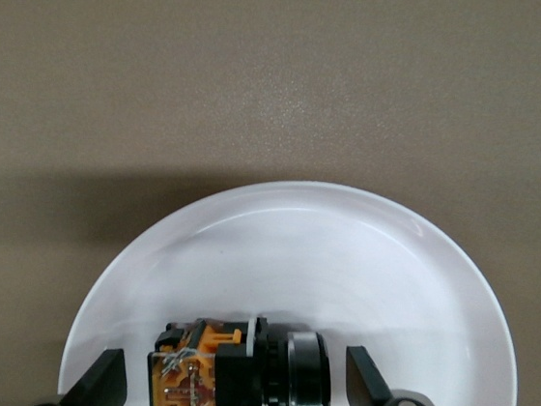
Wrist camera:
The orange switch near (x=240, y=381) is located 1.1 inches from the end effector's fingertips.
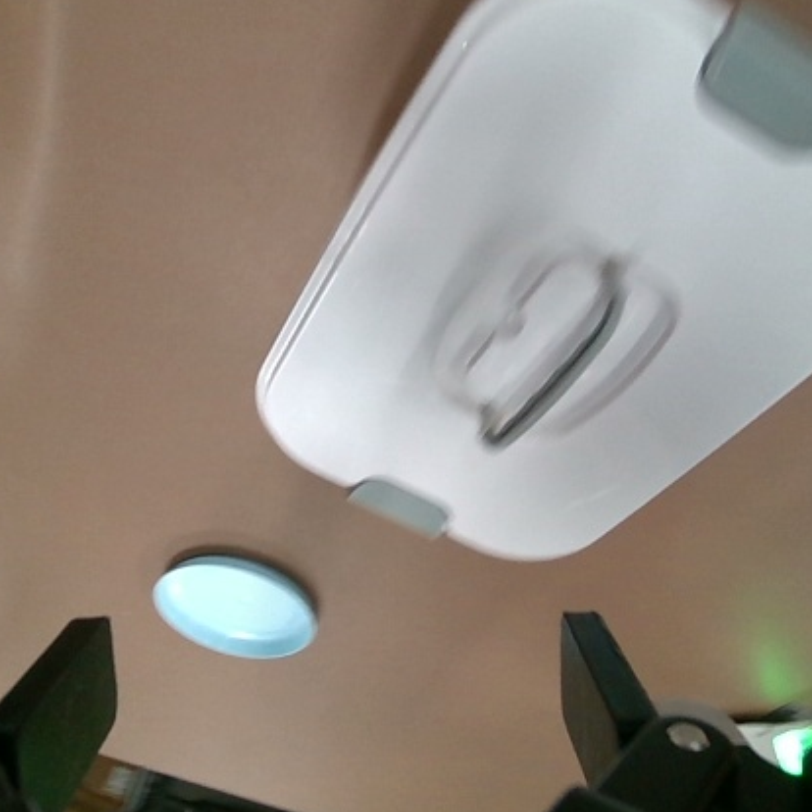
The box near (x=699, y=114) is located 9.8 inches from the end effector's fingertips.
